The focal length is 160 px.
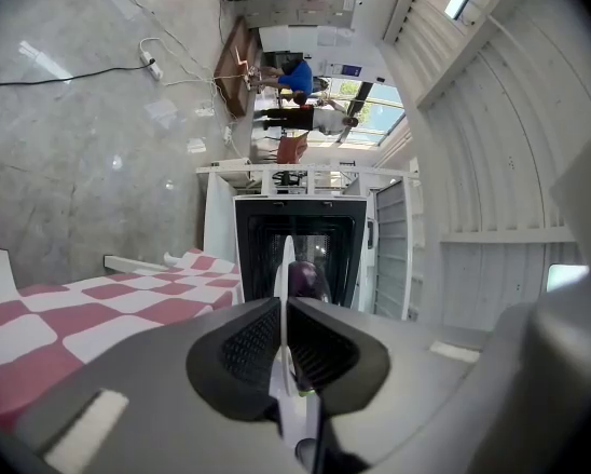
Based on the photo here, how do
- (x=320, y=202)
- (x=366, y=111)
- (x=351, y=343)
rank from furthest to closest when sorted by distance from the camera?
1. (x=366, y=111)
2. (x=320, y=202)
3. (x=351, y=343)

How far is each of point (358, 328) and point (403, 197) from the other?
1.538 meters

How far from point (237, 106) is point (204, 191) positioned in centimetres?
122.9

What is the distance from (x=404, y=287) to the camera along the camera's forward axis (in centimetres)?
123.6

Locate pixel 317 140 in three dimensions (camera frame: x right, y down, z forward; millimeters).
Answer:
(812, -3326, 5088)

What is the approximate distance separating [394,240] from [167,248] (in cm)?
193.1

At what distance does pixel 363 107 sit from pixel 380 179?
3.801 m

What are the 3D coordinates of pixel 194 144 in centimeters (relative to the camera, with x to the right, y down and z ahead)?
(-88.9, -80.9, 114.8)

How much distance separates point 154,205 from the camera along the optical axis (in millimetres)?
852

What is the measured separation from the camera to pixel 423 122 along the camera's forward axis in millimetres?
1676

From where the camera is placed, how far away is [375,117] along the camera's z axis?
4.033m

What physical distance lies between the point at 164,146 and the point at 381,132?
6331 mm

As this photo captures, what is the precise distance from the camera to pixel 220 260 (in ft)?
1.902

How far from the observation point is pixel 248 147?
6.063ft

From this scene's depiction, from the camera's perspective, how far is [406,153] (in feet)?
14.194

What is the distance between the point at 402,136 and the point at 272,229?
6.245 metres

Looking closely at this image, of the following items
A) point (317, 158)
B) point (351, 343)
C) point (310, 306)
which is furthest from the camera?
point (317, 158)

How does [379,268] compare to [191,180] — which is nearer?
[191,180]

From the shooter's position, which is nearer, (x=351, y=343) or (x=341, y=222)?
(x=351, y=343)

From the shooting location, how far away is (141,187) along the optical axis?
72.2cm

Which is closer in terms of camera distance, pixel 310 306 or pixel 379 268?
pixel 310 306

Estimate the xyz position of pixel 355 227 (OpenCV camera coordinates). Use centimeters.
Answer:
(10.7, -1.6, 28.5)

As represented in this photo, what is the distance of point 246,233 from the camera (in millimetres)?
286
